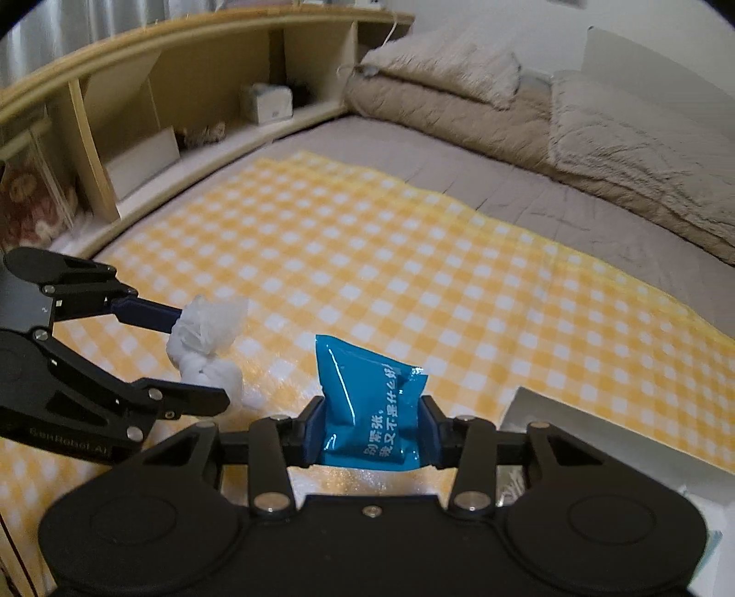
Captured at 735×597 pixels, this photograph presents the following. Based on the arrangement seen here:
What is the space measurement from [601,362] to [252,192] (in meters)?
0.543

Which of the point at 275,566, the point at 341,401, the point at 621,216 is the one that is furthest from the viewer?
the point at 621,216

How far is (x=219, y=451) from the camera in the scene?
7.9 centimetres

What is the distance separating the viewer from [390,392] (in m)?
0.137

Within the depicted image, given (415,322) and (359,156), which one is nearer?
(415,322)

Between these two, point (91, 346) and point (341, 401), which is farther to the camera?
point (91, 346)

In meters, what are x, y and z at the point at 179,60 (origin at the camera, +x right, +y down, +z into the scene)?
(-0.445, -0.583, 0.505)

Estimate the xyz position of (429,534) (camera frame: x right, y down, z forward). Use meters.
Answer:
(0.009, 0.036, 0.048)

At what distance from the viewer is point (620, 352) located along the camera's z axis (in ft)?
1.040

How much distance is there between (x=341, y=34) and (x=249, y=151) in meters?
0.443

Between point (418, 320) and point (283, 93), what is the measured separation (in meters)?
0.657

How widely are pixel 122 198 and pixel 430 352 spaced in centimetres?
57.4

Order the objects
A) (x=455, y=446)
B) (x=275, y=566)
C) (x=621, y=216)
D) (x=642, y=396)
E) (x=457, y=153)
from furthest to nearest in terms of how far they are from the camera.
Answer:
(x=457, y=153) > (x=621, y=216) > (x=642, y=396) > (x=455, y=446) > (x=275, y=566)

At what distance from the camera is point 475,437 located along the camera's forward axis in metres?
0.082

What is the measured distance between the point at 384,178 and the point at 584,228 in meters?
0.356

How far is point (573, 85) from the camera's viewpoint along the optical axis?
0.615 m

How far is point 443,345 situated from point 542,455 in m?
0.265

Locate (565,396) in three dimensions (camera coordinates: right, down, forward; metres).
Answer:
(0.183, 0.076, 0.287)

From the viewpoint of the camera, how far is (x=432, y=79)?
2.182 ft

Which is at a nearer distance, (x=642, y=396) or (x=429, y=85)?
(x=642, y=396)

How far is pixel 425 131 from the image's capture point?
2.339 ft

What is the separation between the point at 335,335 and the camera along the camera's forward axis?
1.094ft

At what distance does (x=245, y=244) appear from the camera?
0.411 meters
